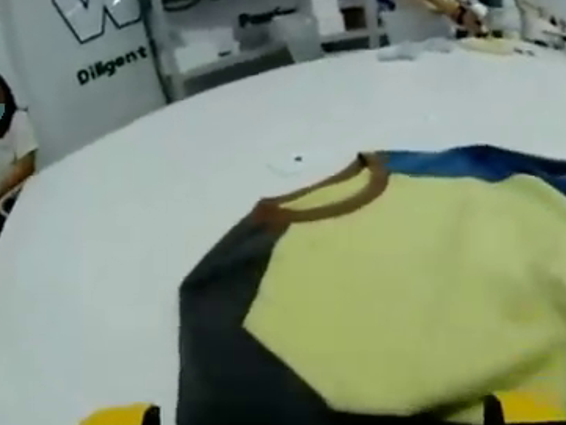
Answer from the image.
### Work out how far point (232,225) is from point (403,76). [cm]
about 59.0 cm

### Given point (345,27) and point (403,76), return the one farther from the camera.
point (345,27)

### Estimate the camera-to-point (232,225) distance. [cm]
about 30.8 cm

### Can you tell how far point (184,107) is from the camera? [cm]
about 78.0 cm

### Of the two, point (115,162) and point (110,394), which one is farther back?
point (115,162)

